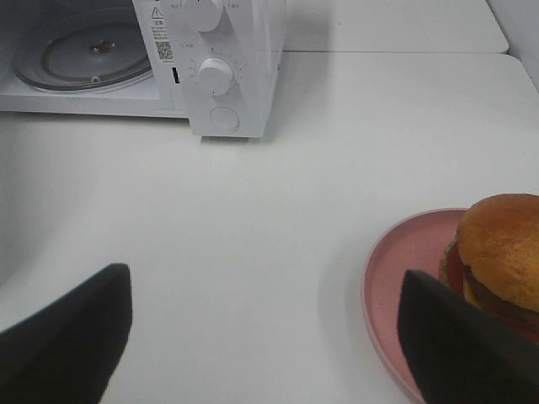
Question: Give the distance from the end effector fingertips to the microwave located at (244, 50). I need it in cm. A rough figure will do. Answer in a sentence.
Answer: The gap between the jaw tips and the microwave located at (244, 50) is about 38 centimeters.

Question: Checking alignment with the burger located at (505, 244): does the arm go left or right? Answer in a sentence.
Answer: In this image, the burger located at (505, 244) sits on the gripper's right.

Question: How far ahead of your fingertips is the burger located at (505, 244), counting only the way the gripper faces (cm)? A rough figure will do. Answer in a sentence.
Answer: Counting only the direction the gripper points, the burger located at (505, 244) is ahead of the jaw tips by 13 centimeters.

